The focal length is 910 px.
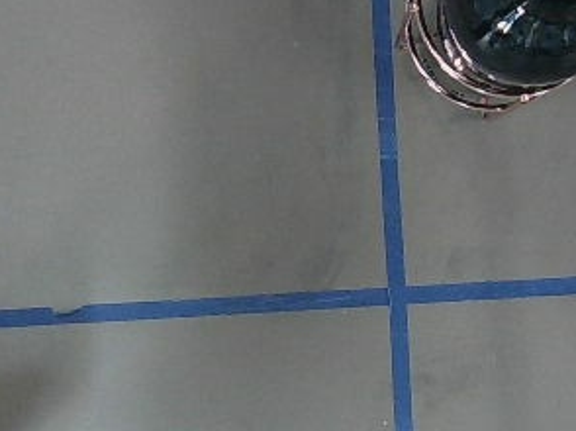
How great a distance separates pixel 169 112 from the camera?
19.86 inches

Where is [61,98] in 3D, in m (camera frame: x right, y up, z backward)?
(-0.123, 0.063, -0.508)

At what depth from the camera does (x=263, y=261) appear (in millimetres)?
502

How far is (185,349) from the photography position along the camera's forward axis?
505 mm

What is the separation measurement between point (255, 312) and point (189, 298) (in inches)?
1.47

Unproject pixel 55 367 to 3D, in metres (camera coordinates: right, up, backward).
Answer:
(-0.127, -0.084, -0.511)

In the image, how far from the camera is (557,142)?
48.9 centimetres

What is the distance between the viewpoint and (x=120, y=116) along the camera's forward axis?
50.6cm

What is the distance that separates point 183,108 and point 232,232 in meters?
0.073

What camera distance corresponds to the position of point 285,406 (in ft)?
1.647

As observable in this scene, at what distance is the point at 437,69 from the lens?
0.466 metres

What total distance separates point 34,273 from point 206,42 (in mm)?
158

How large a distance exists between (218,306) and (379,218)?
0.332 ft

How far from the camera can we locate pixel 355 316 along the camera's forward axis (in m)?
0.499

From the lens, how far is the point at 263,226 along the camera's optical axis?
1.646ft

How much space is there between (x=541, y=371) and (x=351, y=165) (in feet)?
0.510

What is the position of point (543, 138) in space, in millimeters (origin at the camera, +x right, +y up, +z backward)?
(141, 43, -490)

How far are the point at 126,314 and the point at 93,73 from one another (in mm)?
133
